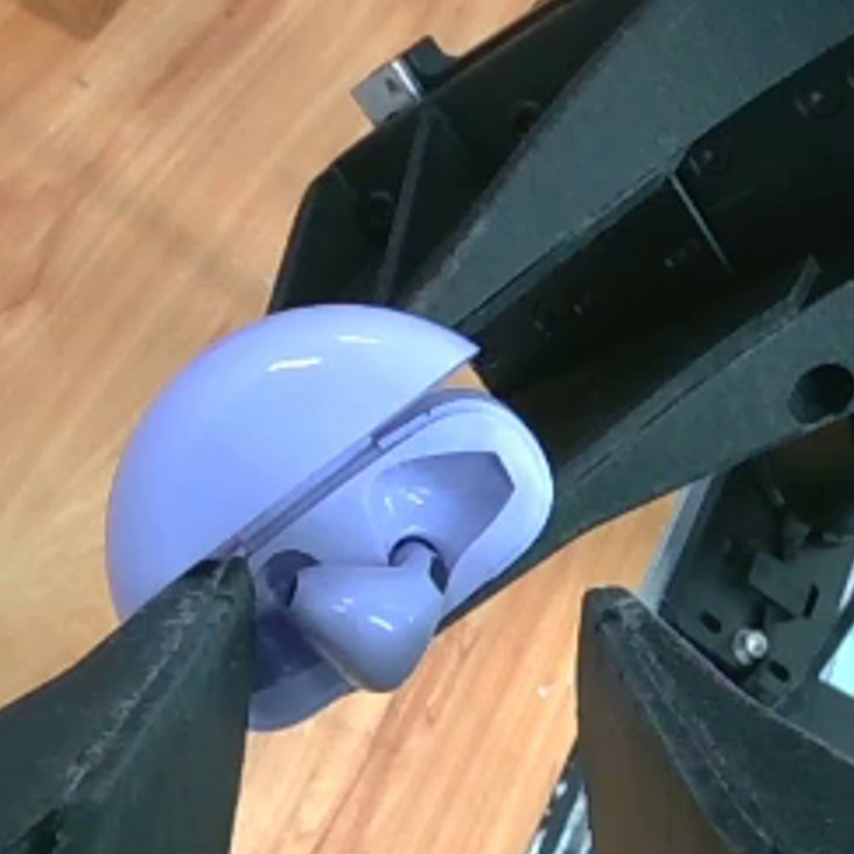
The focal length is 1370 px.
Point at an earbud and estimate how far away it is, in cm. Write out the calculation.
Position in the image: (365, 614)
Edge pixels: (310, 638), (442, 604)
Apparent span = √((442 - 310)² + (638 - 604)²) = 136 px
Actual span ≈ 1.5 cm
Depth = focal length × actual span / apparent span = 1370 × 1.5 / 136 = 15.1 cm
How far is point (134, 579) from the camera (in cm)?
14.6
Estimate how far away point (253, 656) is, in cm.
15.1
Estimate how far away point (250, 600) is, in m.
0.146
